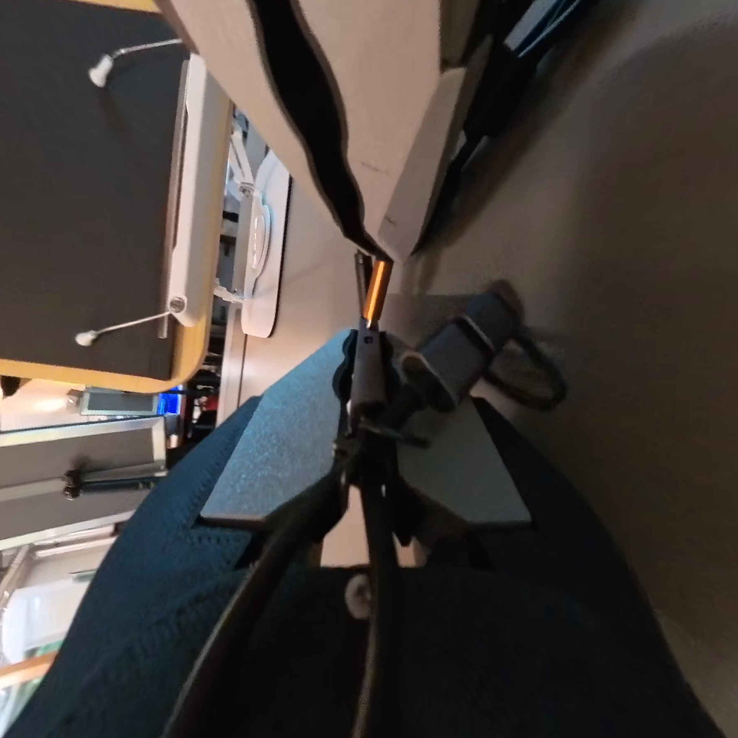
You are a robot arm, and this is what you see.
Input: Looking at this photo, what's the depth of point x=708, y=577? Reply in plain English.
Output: 7.1 centimetres.
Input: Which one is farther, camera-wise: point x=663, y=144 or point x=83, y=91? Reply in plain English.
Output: The farther one is point x=83, y=91.
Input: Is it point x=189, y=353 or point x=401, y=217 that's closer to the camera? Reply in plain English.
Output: Point x=401, y=217 sits closer.
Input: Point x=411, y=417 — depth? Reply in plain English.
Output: It's about 8.6 centimetres away.
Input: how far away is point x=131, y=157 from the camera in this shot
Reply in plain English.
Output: Estimated at 26.2 centimetres.
